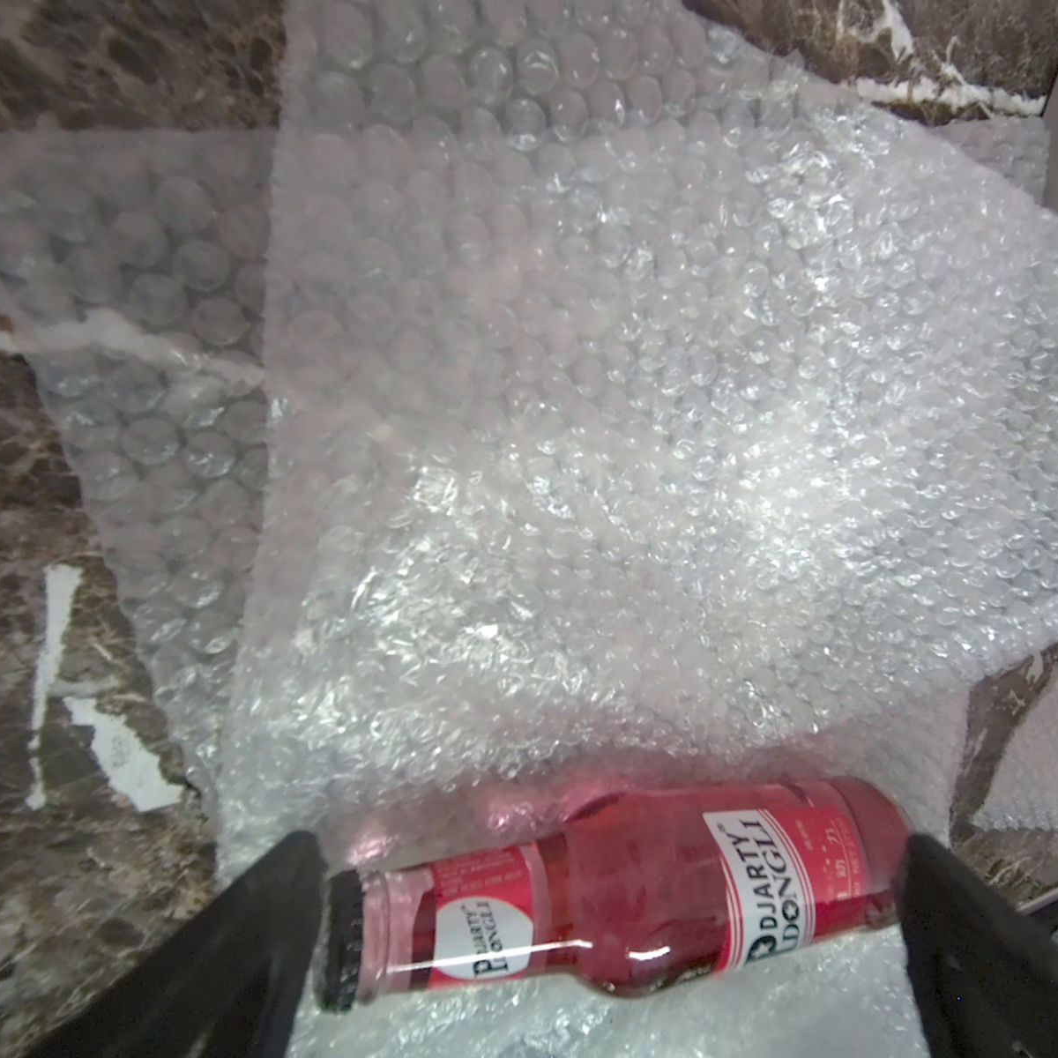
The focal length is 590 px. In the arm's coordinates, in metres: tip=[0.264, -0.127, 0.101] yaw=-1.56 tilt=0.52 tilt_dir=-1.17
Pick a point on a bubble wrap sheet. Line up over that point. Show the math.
Bubble wrap sheet: pixel (741, 428)
Going straight down, the gripper lands at: (463, 634)
Error right in the picture: about 0.095 m
Error up in the picture: about 0.050 m
Picture right, in the arm's axes = (cos(yaw), sin(yaw)) = (cos(-1.56), sin(-1.56)) = (0.011, -1.000)
Picture up, in the arm's axes = (-sin(yaw), cos(yaw)) = (1.000, 0.011)
Move = error right * picture right + error up * picture up = 0.095 * (0.011, -1.000) + 0.050 * (1.000, 0.011) = (0.051, -0.094) m
Goal = tip + move = (0.264, -0.127) + (0.051, -0.094) = (0.315, -0.221) m
Distance to move = sqrt(0.051^2 + (-0.094)^2) = 0.107 m
Already lined up (within 0.02 m)? 0.107 >= 0.02, so no
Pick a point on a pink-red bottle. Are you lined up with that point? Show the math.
Pink-red bottle: pixel (675, 883)
Going straight down, the gripper lands at: (463, 634)
Error right in the picture: about 0.045 m
Error up in the picture: about -0.065 m
Picture right, in the arm's axes = (cos(yaw), sin(yaw)) = (cos(-1.56), sin(-1.56)) = (0.011, -1.000)
Picture up, in the arm's axes = (-sin(yaw), cos(yaw)) = (1.000, 0.011)
Move = error right * picture right + error up * picture up = 0.045 * (0.011, -1.000) + (-0.065) * (1.000, 0.011) = (-0.065, -0.046) m
Goal = tip + move = (0.264, -0.127) + (-0.065, -0.046) = (0.199, -0.173) m
Distance to move = sqrt((-0.065)^2 + (-0.046)^2) = 0.080 m
Lined up (within 0.02 m)? 0.080 >= 0.02, so no
